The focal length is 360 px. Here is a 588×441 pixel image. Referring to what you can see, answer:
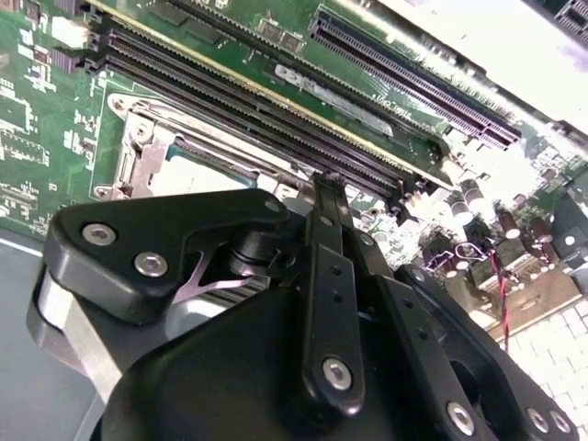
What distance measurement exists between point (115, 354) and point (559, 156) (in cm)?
17.6

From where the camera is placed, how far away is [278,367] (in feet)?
0.223

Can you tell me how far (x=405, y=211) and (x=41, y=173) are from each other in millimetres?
181

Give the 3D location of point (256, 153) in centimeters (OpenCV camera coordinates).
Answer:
(-1.6, -2.9, 16.3)

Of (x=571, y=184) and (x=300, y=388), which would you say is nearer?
(x=300, y=388)

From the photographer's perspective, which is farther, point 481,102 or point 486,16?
point 481,102

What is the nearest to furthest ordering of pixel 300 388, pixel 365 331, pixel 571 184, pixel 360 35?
pixel 300 388 → pixel 365 331 → pixel 360 35 → pixel 571 184

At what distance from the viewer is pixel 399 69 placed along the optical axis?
0.124 m

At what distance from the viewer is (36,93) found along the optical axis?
0.154m

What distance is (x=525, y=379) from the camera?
0.090 metres

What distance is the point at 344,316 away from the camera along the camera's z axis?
7.7 centimetres

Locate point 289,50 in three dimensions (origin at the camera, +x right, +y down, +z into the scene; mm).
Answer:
(-1, -62, 133)

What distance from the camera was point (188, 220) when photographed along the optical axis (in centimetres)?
9.0

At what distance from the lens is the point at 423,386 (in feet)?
0.226

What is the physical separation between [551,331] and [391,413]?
5.36 inches

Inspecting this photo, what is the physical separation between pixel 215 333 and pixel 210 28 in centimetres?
10.1

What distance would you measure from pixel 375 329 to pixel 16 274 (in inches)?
8.51

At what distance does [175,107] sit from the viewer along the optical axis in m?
0.152

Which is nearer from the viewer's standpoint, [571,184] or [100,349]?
[100,349]

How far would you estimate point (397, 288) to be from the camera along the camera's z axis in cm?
9.6

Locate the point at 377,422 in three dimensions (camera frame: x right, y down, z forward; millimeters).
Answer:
(15, 37, 66)

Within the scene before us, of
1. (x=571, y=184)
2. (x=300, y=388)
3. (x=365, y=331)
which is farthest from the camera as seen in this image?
(x=571, y=184)

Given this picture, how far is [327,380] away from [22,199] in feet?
0.693
